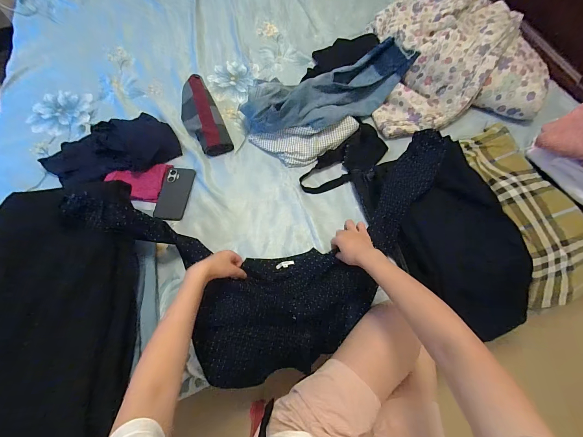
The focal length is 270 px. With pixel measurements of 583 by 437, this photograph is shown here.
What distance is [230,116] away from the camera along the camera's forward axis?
0.88 m

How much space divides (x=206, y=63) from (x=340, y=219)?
0.77 meters

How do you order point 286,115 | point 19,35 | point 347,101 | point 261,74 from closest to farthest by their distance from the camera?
point 286,115, point 347,101, point 261,74, point 19,35

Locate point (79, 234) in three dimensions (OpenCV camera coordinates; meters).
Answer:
(-0.405, 0.030, 0.521)

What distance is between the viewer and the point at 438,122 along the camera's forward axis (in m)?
0.79

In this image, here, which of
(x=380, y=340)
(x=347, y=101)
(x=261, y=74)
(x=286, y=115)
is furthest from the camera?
(x=261, y=74)

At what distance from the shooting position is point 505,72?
29.82 inches

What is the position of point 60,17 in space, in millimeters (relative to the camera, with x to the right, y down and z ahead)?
(-941, -821, 1109)

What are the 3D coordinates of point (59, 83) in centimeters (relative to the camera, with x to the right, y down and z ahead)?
(-80.0, -46.7, 94.0)

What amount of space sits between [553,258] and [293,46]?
101.5cm

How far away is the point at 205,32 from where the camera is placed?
105.2cm

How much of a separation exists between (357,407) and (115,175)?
793 mm

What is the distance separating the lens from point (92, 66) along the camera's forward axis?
0.97 m

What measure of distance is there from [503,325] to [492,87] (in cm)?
64.0

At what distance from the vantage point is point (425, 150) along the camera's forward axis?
2.137 ft

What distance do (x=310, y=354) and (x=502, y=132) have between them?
0.76m

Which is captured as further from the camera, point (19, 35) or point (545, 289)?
point (19, 35)

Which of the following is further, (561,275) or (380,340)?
(561,275)

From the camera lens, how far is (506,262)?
60.3 centimetres

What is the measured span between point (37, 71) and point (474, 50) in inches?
55.92

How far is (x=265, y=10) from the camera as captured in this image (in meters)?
1.11

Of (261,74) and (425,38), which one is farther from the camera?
(261,74)

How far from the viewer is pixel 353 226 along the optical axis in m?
0.61
